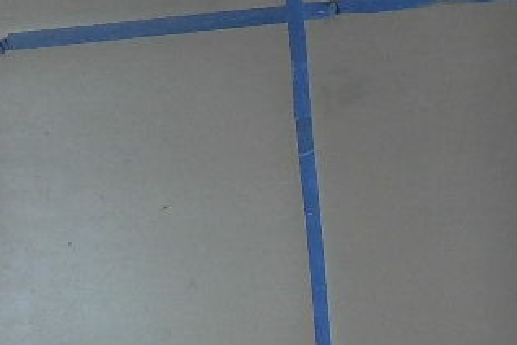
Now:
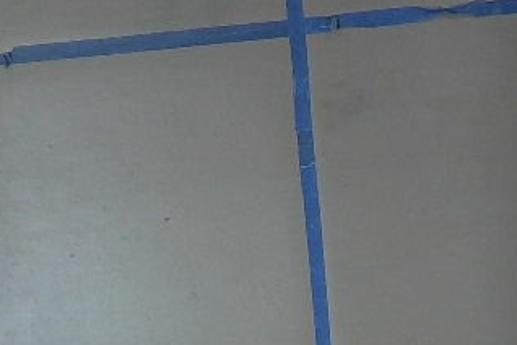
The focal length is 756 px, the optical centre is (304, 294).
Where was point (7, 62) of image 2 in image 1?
[2, 49]
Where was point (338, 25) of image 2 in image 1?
[337, 10]
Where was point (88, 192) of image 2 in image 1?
[85, 181]
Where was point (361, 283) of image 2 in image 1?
[361, 272]
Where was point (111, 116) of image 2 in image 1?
[108, 103]
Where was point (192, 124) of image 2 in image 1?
[190, 111]
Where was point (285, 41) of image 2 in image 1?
[283, 27]
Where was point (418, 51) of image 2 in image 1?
[418, 37]
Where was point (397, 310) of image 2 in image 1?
[397, 298]
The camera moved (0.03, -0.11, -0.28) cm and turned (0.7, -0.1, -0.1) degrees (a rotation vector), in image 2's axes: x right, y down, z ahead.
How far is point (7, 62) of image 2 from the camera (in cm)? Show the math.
Match in image 1: (2, 49)
Lens distortion: small
Corrected for the turn = (2, 49) rotated by (-0.7, 0.1, 0.1) degrees = (5, 59)
Disparity in y = 59 - 62 = -3 px, too small to triangulate
Depth ≈ 46.9 cm
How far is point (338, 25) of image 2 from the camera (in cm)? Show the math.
Match in image 1: (337, 10)
Lens distortion: small
Corrected for the turn = (337, 10) rotated by (-0.7, 0.1, 0.1) degrees = (339, 21)
Disparity in y = 21 - 25 = -4 px, too small to triangulate
Depth ≈ 46.6 cm
